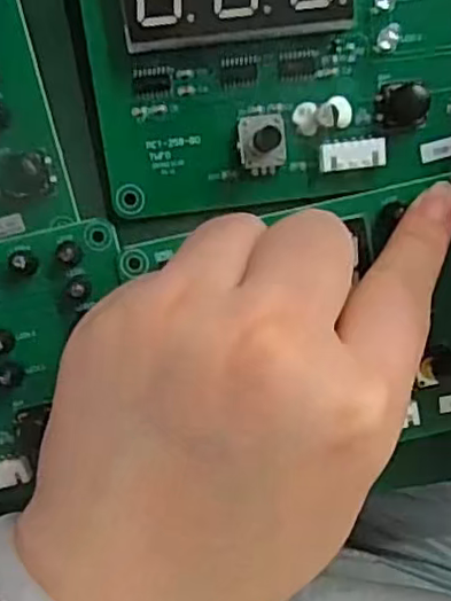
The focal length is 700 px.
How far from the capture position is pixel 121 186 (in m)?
0.207

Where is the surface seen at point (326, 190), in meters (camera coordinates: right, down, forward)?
(0.030, -0.031, 0.211)

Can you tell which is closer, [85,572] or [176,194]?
[85,572]

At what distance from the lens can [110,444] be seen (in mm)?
147

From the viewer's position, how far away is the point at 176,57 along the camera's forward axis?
0.663 ft

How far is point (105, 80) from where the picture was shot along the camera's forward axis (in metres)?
0.203

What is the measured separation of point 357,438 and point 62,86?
0.131 meters

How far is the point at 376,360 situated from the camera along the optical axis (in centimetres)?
14.7

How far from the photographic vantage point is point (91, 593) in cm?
14.7

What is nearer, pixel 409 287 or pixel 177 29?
pixel 409 287

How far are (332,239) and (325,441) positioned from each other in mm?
52

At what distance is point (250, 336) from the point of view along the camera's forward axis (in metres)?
0.140

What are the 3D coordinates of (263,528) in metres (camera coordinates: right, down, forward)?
(0.008, 0.048, 0.142)

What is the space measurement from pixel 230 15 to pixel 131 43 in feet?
0.087

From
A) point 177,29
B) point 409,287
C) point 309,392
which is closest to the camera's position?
point 309,392

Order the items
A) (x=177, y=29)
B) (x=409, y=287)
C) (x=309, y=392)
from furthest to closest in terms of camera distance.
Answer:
(x=177, y=29)
(x=409, y=287)
(x=309, y=392)

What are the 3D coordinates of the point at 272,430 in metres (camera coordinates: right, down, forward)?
(0.009, 0.026, 0.138)

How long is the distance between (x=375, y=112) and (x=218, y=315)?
0.312 feet

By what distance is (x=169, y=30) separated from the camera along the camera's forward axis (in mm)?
195

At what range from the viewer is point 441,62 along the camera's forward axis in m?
0.206

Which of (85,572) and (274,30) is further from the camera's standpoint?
(274,30)

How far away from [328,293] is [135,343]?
0.140 ft

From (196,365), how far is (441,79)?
0.394 ft
